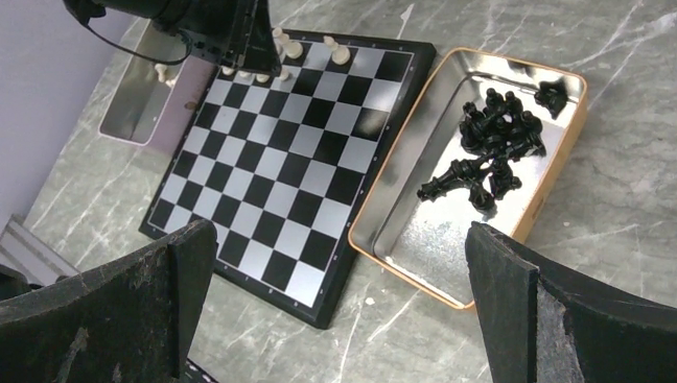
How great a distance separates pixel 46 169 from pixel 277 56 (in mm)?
501

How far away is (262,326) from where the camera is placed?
442 mm

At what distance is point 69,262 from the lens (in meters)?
0.624

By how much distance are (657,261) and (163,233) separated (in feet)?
1.556

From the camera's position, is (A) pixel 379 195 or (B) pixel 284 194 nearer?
(A) pixel 379 195

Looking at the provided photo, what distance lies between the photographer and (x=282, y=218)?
0.447 meters

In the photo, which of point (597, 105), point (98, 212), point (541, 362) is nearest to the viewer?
point (541, 362)

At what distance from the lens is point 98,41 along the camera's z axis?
0.737 metres

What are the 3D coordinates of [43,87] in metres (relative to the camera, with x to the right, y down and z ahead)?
(-0.450, -0.160, 0.699)

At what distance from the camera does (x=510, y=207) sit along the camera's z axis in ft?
1.178

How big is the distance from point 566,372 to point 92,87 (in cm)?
82.9

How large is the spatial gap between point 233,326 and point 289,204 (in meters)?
0.135

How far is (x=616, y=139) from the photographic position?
0.336 m

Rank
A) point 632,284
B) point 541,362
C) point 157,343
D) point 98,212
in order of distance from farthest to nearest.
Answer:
point 98,212
point 632,284
point 157,343
point 541,362

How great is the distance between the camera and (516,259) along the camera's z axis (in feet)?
0.336

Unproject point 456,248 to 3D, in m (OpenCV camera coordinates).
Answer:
(0.097, 0.047, 0.372)

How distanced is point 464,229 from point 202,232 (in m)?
0.277

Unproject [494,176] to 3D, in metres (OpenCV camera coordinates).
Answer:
(0.128, -0.012, 0.366)

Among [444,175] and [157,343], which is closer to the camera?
[157,343]

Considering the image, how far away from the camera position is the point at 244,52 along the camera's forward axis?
1.329 ft

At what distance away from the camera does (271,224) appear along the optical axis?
452 mm

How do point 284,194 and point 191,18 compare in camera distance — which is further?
point 284,194

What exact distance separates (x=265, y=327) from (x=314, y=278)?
7.7cm
